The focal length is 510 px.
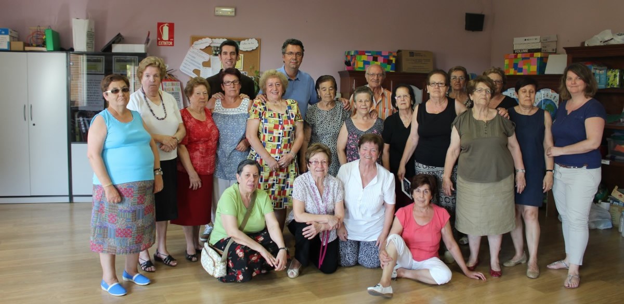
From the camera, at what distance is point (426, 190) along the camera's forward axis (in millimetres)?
3445

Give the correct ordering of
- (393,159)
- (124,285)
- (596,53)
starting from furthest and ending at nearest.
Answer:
(596,53)
(393,159)
(124,285)

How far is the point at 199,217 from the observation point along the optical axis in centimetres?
377

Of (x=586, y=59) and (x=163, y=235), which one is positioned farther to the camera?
(x=586, y=59)

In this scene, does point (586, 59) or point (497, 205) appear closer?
point (497, 205)

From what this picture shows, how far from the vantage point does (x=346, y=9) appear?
6.68 m

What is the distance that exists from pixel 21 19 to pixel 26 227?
8.24 ft

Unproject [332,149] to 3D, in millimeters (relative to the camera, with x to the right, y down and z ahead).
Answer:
(160, -18, 3969)

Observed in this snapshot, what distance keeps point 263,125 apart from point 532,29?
459 centimetres

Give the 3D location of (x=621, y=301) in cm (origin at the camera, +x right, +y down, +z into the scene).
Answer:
(193, 93, 317)

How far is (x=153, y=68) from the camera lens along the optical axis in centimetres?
335

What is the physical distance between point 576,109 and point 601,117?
0.16 metres

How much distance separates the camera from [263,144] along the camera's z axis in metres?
3.78

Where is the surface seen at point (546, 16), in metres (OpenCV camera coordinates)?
(2.99, -1.73, 6.48)

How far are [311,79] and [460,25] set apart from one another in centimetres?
371

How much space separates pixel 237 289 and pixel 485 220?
1.74 meters

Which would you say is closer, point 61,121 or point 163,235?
point 163,235

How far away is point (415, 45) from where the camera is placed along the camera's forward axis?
6996mm

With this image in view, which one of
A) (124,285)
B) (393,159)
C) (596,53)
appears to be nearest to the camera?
(124,285)

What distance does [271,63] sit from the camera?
6.38 metres

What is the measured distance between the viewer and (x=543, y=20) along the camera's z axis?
6.53m

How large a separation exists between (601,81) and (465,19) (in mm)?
2357

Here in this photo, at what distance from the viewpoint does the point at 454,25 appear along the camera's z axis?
283 inches
